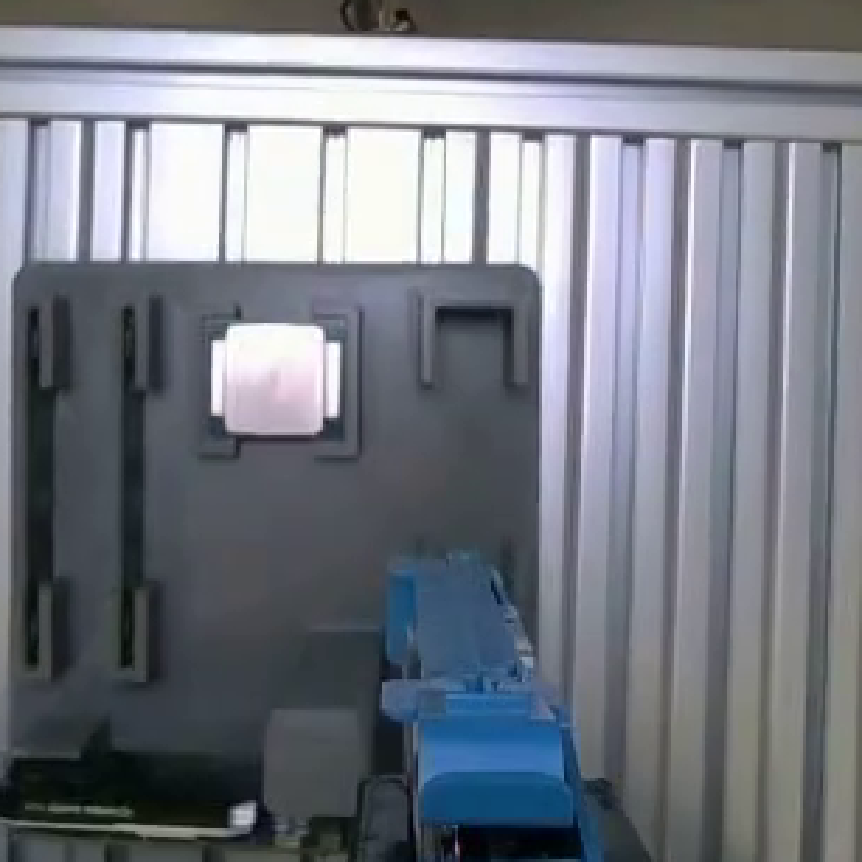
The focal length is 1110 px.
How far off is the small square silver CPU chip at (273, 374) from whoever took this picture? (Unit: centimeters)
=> 41.6
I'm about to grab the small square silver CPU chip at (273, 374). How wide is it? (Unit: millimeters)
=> 47
